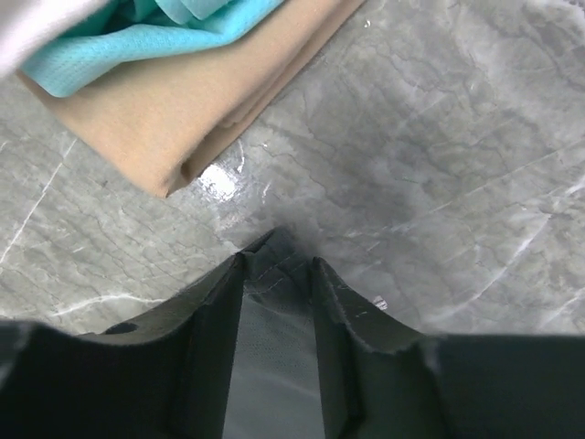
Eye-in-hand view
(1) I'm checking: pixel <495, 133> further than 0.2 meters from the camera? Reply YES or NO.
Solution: NO.
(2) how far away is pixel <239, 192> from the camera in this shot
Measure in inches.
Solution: 5.7 inches.
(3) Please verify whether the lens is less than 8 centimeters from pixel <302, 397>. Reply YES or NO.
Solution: NO.
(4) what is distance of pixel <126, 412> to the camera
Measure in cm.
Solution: 5.4 centimeters.
